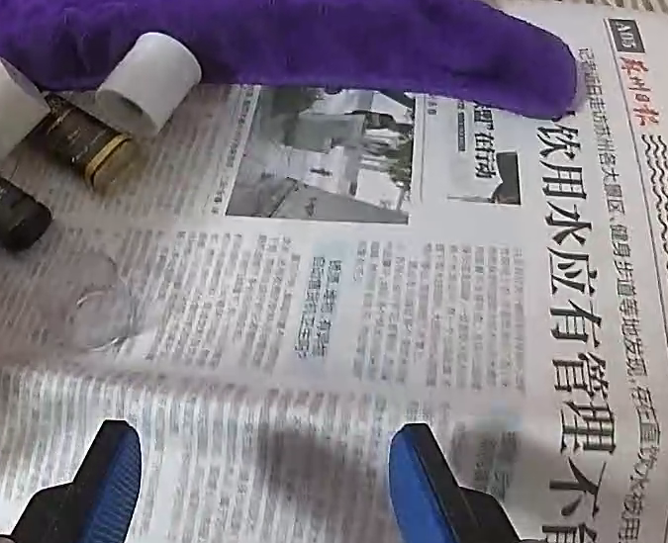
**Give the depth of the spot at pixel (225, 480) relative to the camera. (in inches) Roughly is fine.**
Maybe 6 in.

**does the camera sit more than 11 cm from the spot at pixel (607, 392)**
yep

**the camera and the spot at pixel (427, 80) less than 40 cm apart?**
yep

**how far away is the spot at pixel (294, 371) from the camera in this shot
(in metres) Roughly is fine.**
About 0.16 m from the camera.

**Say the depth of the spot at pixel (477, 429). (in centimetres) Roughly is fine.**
15 cm from the camera.

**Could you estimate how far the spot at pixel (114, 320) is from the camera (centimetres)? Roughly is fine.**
Around 18 cm.

